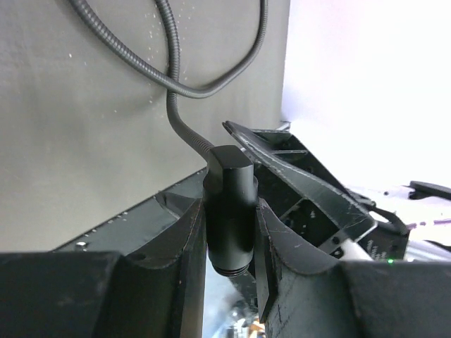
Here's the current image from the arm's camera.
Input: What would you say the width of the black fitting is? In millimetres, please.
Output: 23 millimeters
